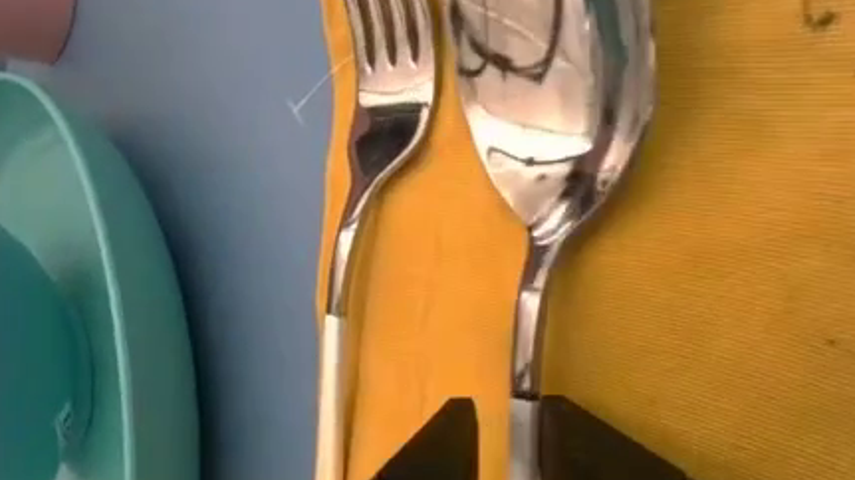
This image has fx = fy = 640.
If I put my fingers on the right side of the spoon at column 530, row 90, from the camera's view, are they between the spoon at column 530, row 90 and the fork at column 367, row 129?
no
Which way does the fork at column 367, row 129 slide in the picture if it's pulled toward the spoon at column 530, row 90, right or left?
right
